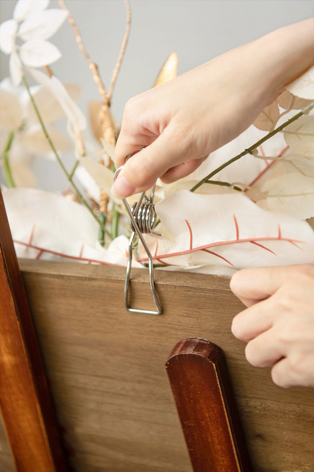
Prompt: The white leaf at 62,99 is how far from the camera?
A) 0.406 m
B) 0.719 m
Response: A

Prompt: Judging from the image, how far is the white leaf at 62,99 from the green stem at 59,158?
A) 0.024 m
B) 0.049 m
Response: B

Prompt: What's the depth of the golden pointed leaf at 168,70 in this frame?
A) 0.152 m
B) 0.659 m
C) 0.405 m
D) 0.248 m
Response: C

